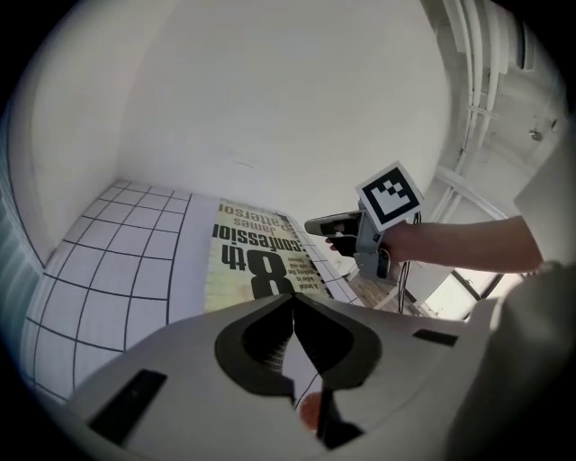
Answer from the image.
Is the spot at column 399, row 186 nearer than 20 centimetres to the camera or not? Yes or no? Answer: Yes.
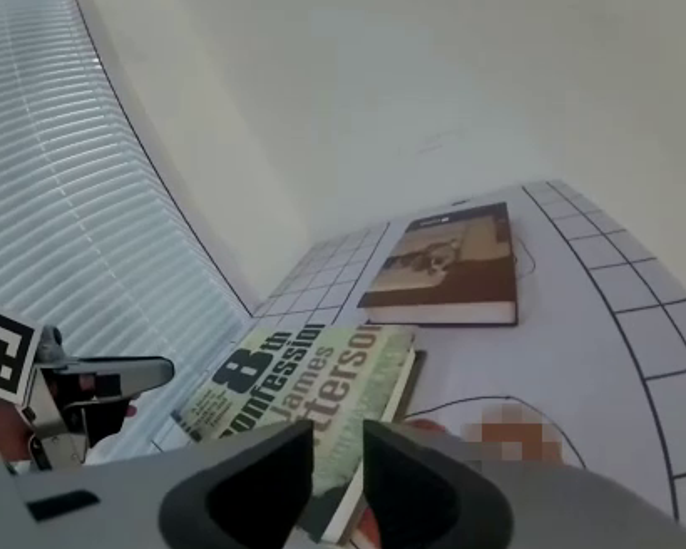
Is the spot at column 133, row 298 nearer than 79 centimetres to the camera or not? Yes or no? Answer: Yes.
